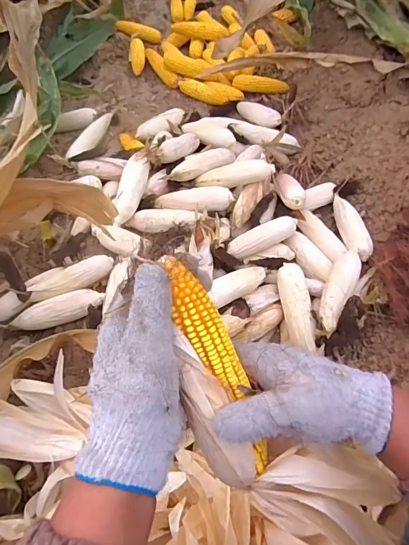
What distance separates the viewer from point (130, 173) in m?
0.99

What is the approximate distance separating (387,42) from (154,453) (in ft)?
4.31

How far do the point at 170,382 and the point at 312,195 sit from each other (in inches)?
34.54

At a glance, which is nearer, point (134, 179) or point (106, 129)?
point (134, 179)

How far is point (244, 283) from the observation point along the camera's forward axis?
0.87 meters

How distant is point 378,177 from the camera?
105.1 centimetres

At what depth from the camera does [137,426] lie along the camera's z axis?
260 mm

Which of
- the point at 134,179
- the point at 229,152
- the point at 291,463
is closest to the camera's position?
the point at 291,463

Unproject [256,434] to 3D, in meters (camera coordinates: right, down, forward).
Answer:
(0.037, 0.115, 0.283)

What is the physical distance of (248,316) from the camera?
84.9cm

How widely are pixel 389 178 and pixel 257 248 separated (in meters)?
0.42

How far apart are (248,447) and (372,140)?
103.7cm

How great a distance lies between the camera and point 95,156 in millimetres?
1026

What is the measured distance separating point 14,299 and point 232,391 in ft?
2.42

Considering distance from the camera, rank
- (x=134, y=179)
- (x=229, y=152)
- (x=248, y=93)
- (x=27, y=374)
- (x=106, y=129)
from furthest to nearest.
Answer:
(x=248, y=93), (x=106, y=129), (x=229, y=152), (x=134, y=179), (x=27, y=374)

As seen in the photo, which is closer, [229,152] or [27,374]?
[27,374]

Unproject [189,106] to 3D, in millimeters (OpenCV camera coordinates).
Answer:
(-49, -558, 1335)

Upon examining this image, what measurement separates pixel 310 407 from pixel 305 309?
22.00 inches

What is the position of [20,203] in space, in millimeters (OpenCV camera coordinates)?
(-304, -114, 655)

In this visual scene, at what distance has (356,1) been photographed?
1.25m

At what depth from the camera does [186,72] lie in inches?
53.16

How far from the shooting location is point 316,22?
4.821 ft

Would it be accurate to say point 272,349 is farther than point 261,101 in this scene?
No
